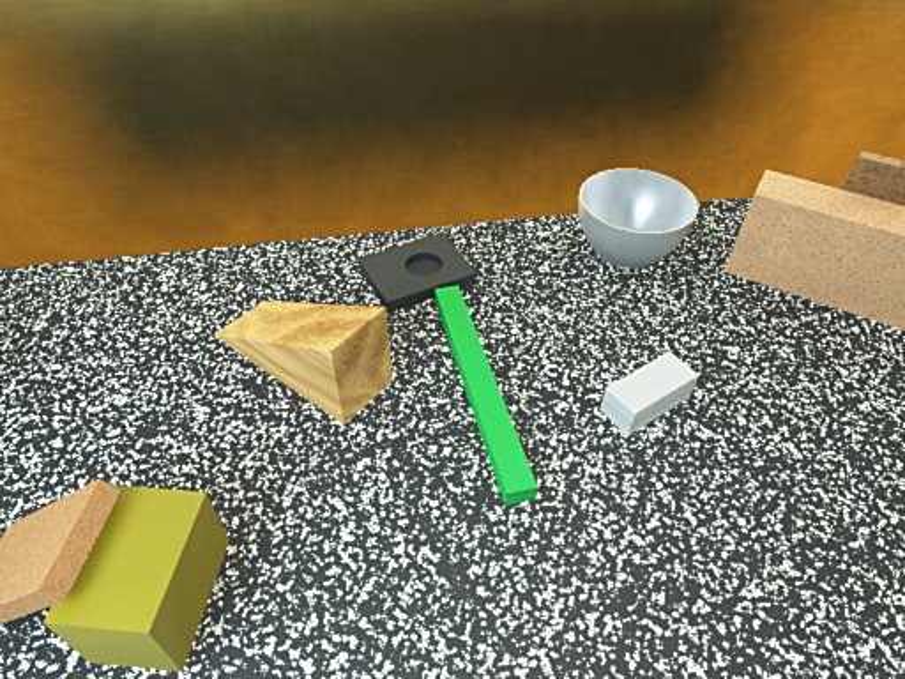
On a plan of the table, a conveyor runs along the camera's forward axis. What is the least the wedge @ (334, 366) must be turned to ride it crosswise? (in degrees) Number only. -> 38
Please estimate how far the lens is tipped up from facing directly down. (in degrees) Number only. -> 45
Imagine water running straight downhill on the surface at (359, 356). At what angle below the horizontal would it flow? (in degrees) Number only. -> 90
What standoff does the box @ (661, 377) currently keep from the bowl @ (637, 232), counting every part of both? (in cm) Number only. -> 8.8
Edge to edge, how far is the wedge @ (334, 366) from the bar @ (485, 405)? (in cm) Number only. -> 4.1
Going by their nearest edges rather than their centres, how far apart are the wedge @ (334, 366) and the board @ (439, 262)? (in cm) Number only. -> 4.4
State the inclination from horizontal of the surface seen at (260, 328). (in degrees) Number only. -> 27
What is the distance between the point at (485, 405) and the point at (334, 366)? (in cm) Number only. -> 8.8
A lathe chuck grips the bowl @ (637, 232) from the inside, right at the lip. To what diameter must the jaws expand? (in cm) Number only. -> 8.0
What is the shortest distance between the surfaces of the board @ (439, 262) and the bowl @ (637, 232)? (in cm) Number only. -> 8.4
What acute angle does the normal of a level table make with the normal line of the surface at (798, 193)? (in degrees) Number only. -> 0
